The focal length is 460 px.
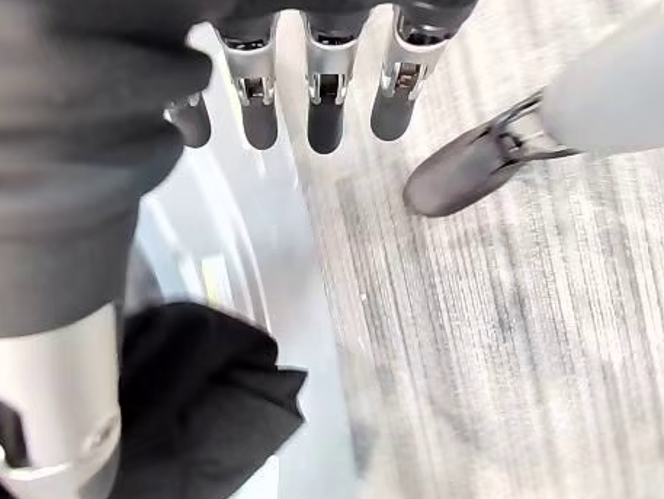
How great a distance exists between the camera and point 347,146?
491mm

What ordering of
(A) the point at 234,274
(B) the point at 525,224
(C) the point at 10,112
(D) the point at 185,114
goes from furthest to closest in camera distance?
1. (B) the point at 525,224
2. (A) the point at 234,274
3. (D) the point at 185,114
4. (C) the point at 10,112

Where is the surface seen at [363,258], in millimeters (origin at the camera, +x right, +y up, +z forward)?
(34, -9, 502)

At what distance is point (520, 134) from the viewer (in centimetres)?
41.2

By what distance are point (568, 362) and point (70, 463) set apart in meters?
0.497

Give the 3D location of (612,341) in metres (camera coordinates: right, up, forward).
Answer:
(0.270, -0.088, 0.471)

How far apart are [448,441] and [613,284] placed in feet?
0.751

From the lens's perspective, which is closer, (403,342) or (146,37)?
(146,37)

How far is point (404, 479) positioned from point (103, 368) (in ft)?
1.710

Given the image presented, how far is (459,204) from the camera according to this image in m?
0.465

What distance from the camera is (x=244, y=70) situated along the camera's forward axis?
14.1cm

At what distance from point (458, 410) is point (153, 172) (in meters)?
0.502

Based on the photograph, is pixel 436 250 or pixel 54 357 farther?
pixel 436 250

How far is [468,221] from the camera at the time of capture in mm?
480

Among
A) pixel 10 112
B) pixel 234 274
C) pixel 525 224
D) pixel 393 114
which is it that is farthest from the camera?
pixel 525 224

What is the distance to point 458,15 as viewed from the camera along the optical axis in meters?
0.110

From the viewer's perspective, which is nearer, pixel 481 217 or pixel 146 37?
pixel 146 37

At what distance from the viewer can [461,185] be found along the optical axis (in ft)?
1.487

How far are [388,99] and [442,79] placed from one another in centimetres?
34.5

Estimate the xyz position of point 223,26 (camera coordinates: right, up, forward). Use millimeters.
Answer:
(-29, 58, 117)

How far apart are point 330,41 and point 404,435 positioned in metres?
0.474

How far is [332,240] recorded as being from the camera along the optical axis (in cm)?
50.5

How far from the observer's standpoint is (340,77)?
147mm
